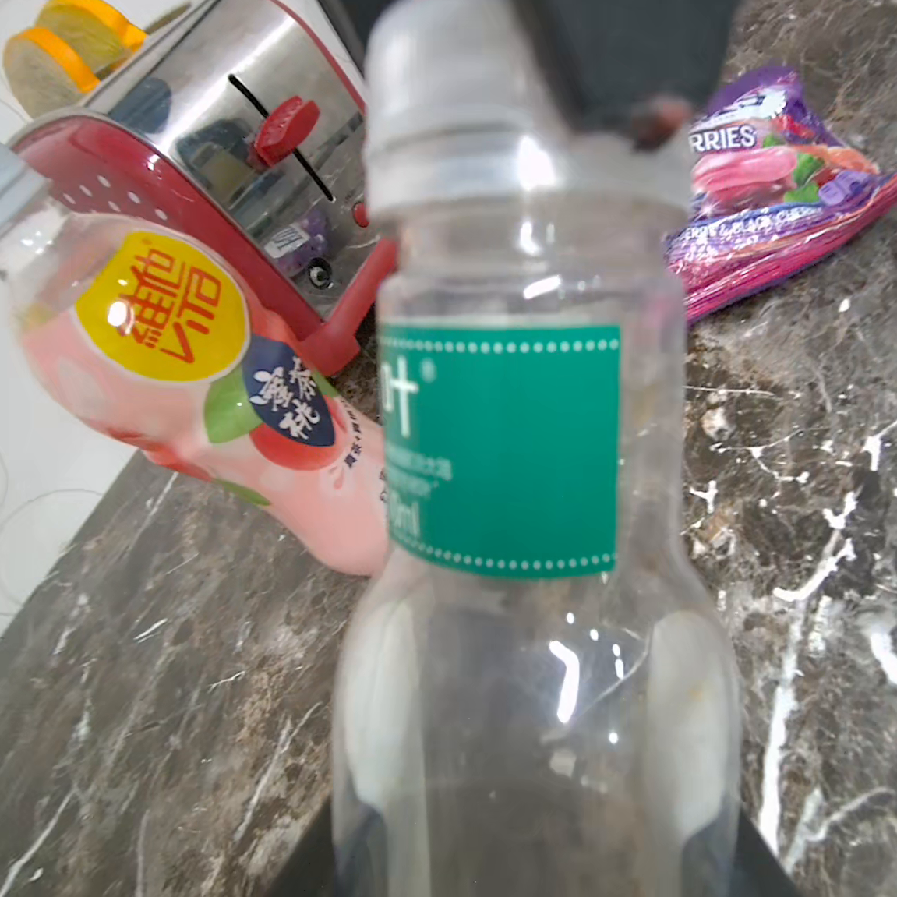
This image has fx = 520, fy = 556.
Operator: What's the 3D distance the yellow-red label at (173, 368) to the green label at (506, 442)?
Robot: 0.151 m.
Operator: Wider than 0.056 m? I mean the green label at (506, 442).
Robot: No.
Operator: which is nearer, the green label at (506, 442) or the yellow-red label at (173, 368)
Robot: The green label.
